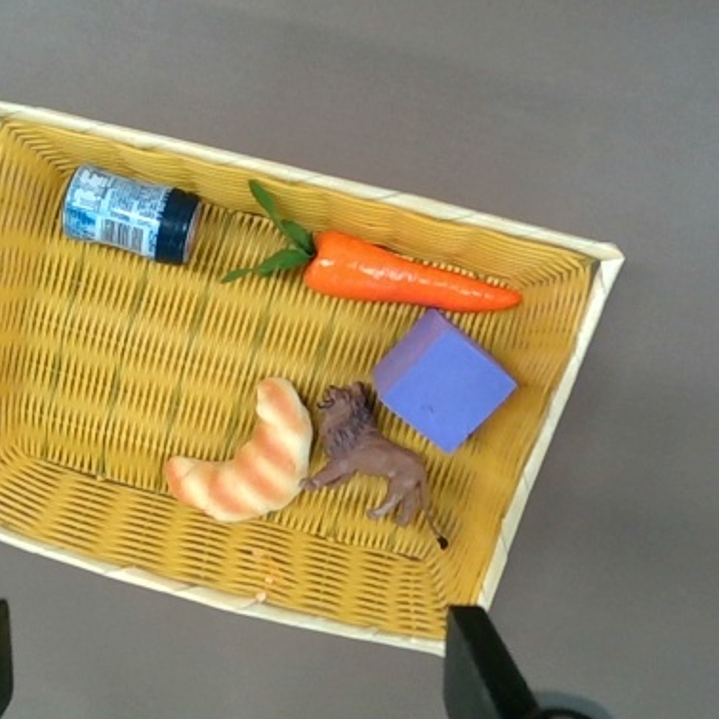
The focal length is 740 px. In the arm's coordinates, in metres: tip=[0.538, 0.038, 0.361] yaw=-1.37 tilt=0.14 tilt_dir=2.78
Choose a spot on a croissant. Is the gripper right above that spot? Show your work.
Croissant: at (245, 487)
Where the gripper would land: (302, 318)
Offset right in the image ≈ -0.039 m
Offset up in the image ≈ -0.111 m
Image right, in the arm's axes = (cos(yaw), sin(yaw)) = (cos(-1.37), sin(-1.37)) = (0.199, -0.980)
Image up, in the arm's axes = (-sin(yaw), cos(yaw)) = (0.980, 0.199)
Move = offset right * image right + offset up * image up = -0.039 * (0.199, -0.980) + (-0.111) * (0.980, 0.199) = (-0.117, 0.016) m
Target = tip + move = (0.538, 0.038) + (-0.117, 0.016) = (0.421, 0.054) m
Distance to move = sqrt((-0.117)^2 + 0.016^2) = 0.118 m
Lined up (within 0.02 m)? 0.118 >= 0.02, so no
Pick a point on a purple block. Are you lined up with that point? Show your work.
Purple block: at (439, 382)
Where the gripper would land: (302, 318)
Offset right in the image ≈ 0.086 m
Offset up in the image ≈ -0.028 m
Image right, in the arm's axes = (cos(yaw), sin(yaw)) = (cos(-1.37), sin(-1.37)) = (0.199, -0.980)
Image up, in the arm's axes = (-sin(yaw), cos(yaw)) = (0.980, 0.199)
Move = offset right * image right + offset up * image up = 0.086 * (0.199, -0.980) + (-0.028) * (0.980, 0.199) = (-0.010, -0.090) m
Target = tip + move = (0.538, 0.038) + (-0.010, -0.090) = (0.528, -0.052) m
Distance to move = sqrt((-0.010)^2 + (-0.090)^2) = 0.091 m
Lined up (within 0.02 m)? 0.091 >= 0.02, so no
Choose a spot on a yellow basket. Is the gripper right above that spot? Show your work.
Yellow basket: at (100, 363)
Where the gripper would land: (302, 318)
Offset right in the image ≈ -0.147 m
Offset up in the image ≈ -0.033 m
Image right, in the arm's axes = (cos(yaw), sin(yaw)) = (cos(-1.37), sin(-1.37)) = (0.199, -0.980)
Image up, in the arm's axes = (-sin(yaw), cos(yaw)) = (0.980, 0.199)
Move = offset right * image right + offset up * image up = -0.147 * (0.199, -0.980) + (-0.033) * (0.980, 0.199) = (-0.062, 0.137) m
Target = tip + move = (0.538, 0.038) + (-0.062, 0.137) = (0.476, 0.175) m
Distance to move = sqrt((-0.062)^2 + 0.137^2) = 0.150 m
Lined up (within 0.02 m)? 0.150 >= 0.02, so no
